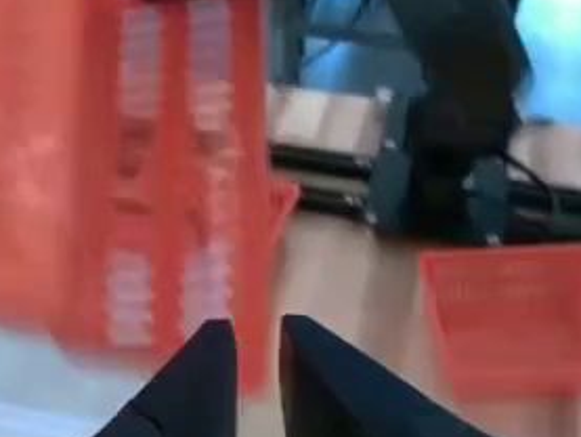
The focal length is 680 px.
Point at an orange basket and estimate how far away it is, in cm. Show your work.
Location: (542, 330)
Edges: (536, 247), (544, 394)
Span in the image = √((544 − 536)² + (394 − 247)²) = 147 px
True span ≈ 12.2 cm
Distance = focal length × true span ÷ span in the image = 680 × 12.2 ÷ 147 = 56.4 cm
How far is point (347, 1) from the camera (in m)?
2.146
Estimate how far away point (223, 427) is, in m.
0.074
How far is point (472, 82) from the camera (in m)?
0.172
